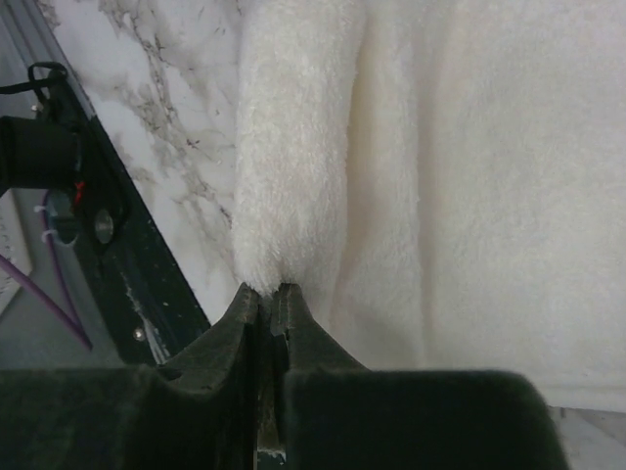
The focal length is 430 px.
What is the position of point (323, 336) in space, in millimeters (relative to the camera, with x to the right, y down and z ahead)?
(2, 22, 94)

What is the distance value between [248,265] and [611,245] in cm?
12.3

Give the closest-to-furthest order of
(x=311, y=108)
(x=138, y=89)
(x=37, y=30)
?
(x=311, y=108), (x=138, y=89), (x=37, y=30)

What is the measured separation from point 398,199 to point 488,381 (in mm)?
138

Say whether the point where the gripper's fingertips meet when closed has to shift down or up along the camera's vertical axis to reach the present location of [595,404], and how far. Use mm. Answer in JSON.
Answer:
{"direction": "down", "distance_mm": 41}

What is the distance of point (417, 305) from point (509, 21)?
11.2 cm

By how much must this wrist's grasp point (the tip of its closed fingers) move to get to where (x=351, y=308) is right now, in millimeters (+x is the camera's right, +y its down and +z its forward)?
(29, 9, 18)

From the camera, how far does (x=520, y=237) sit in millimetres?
160

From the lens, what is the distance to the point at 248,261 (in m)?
0.14

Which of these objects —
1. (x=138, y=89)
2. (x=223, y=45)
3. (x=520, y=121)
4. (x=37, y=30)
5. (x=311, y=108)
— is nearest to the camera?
(x=311, y=108)

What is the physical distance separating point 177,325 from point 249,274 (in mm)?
212

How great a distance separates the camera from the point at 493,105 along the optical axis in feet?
0.53

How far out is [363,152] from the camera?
165mm

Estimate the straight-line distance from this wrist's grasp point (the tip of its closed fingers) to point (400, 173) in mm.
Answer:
68

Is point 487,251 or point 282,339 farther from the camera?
point 487,251

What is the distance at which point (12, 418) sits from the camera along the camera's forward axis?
30 millimetres

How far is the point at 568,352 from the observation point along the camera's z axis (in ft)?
0.51

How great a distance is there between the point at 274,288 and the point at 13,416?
104mm

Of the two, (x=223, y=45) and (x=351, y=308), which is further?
(x=223, y=45)

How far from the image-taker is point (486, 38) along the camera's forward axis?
16.3cm

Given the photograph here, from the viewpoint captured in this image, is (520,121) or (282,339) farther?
(520,121)

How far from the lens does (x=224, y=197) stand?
28.0cm

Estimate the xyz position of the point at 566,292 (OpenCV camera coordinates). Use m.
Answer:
(0.090, 0.020, 0.154)

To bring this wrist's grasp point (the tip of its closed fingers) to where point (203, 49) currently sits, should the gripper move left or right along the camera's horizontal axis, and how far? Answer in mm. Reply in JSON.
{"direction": "left", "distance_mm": 60}

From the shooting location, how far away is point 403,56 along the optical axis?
0.17 m

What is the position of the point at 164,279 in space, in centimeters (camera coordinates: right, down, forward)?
(-11.7, 3.5, 32.9)

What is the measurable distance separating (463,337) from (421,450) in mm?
151
